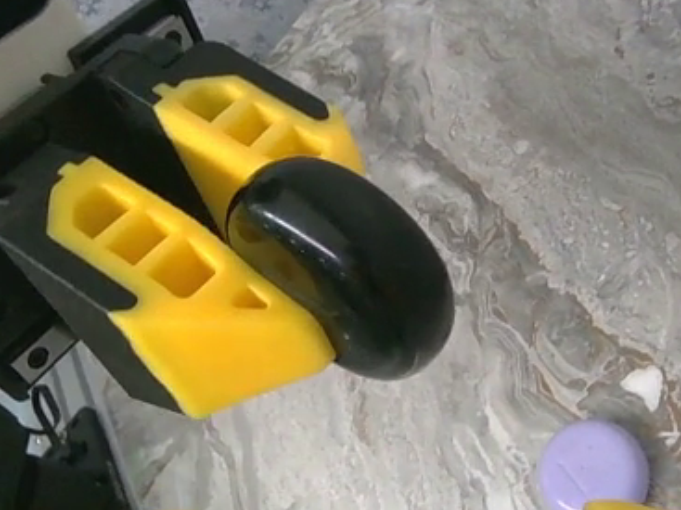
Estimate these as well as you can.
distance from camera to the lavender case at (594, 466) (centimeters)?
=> 30.9
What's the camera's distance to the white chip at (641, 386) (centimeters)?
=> 33.1
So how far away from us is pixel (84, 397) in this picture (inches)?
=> 25.7
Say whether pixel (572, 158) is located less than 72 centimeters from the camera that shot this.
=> yes
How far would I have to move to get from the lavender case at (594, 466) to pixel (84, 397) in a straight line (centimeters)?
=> 48.4
